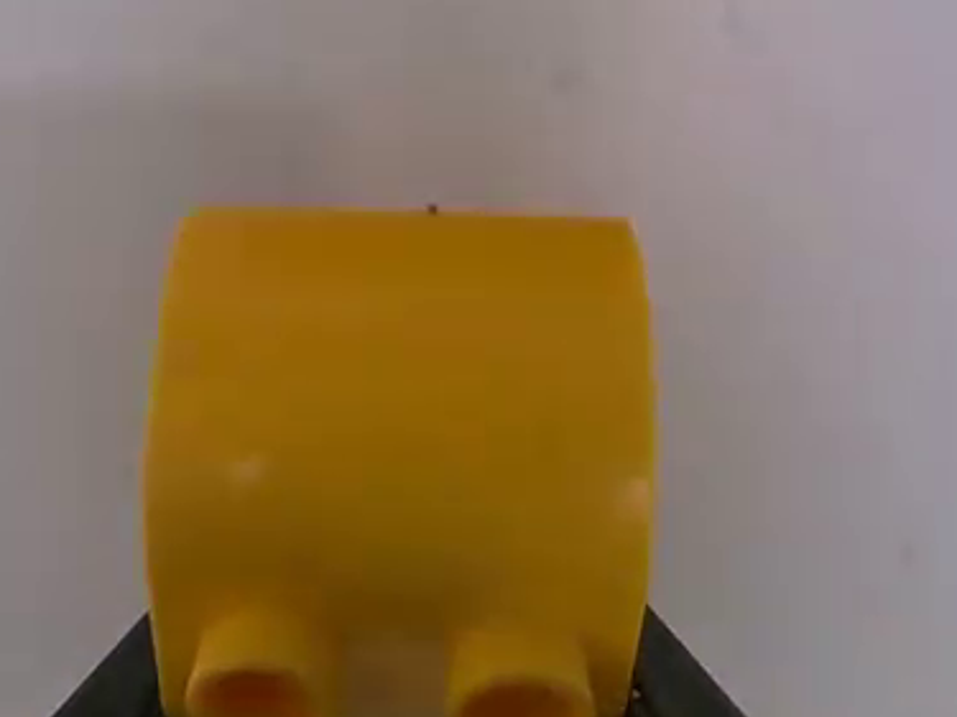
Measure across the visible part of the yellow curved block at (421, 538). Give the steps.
Actual size ≈ 3.4 cm
Edge pixels: (146, 538), (652, 538)
Size in the image = 652 - 146 = 506 px
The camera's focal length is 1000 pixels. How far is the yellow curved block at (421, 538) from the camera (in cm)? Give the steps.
Distance from the camera = focal length * actual size / size in the image = 1000 * 3.4 / 506 = 6.7 cm
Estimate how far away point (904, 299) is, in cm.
9.9
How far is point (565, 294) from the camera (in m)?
0.071
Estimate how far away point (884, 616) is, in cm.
11.0
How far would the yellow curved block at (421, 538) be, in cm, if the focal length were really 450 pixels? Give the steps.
Distance from the camera = focal length * actual size / size in the image = 450 * 3.4 / 506 = 3.0 cm
